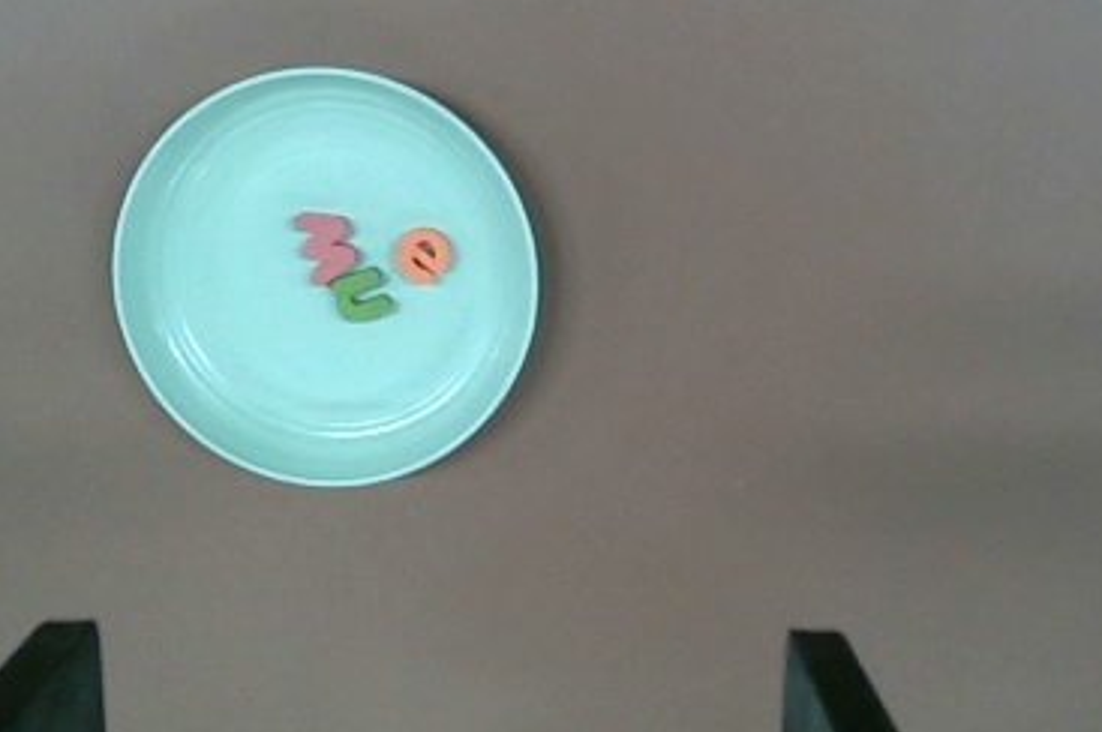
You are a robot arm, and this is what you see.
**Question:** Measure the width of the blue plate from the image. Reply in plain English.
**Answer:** 19.8 centimeters or so.

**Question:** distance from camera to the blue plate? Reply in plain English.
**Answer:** Approximately 56.7 centimeters.

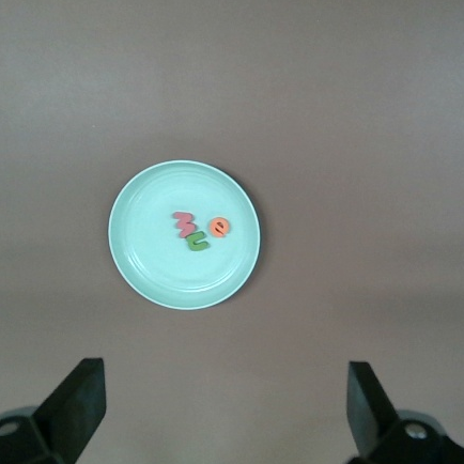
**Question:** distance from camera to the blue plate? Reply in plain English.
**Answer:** Approximately 56.7 centimeters.

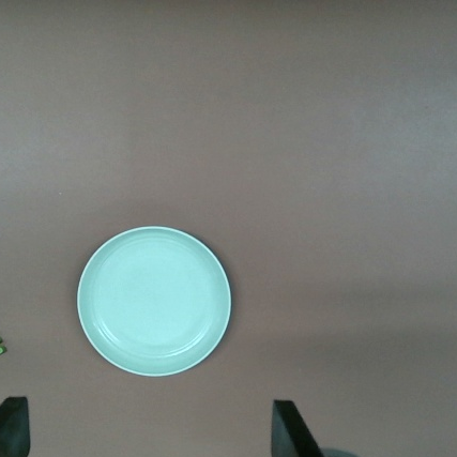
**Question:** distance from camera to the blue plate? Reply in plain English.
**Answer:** Approximately 55.4 centimeters.

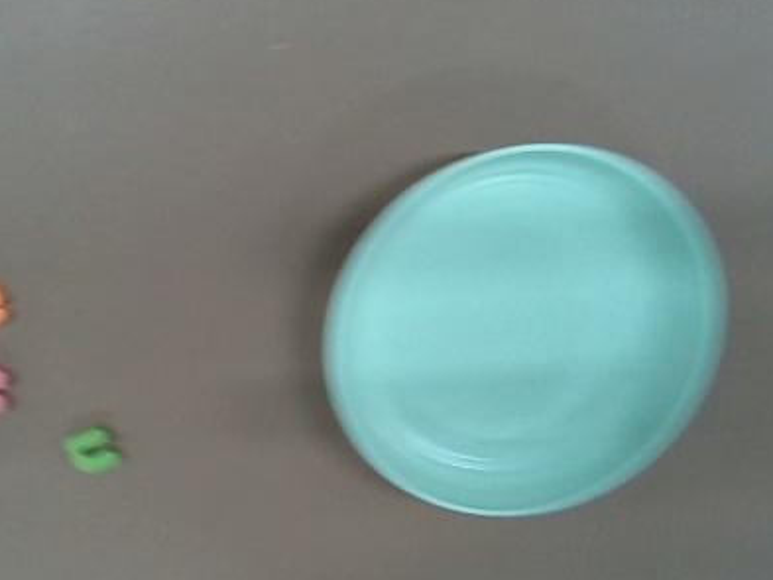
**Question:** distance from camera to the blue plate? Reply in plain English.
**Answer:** Approximately 40.1 centimeters.

